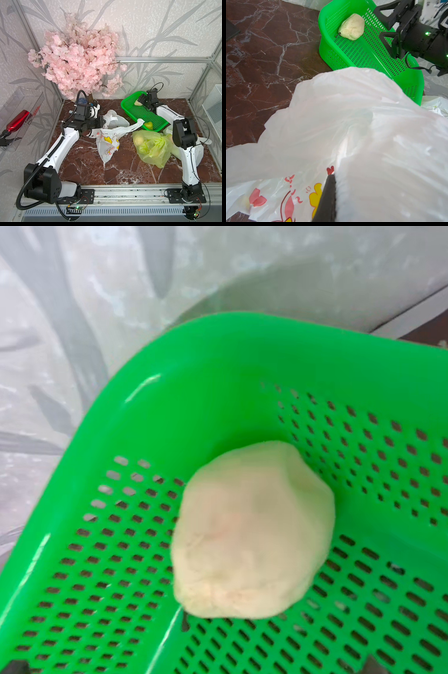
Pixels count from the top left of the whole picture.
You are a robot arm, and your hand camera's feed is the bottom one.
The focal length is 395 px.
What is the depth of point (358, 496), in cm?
17.3
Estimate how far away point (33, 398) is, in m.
0.240
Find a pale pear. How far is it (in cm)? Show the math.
Location: (250, 530)
Endpoints: (174, 529), (334, 529)
Size in pixels = 334 - 174 = 160 px
Real size ≈ 6.8 cm
Distance from the camera = focal length * real size / size in pixels = 395 * 6.8 / 160 = 16.8 cm
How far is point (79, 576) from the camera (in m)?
0.176
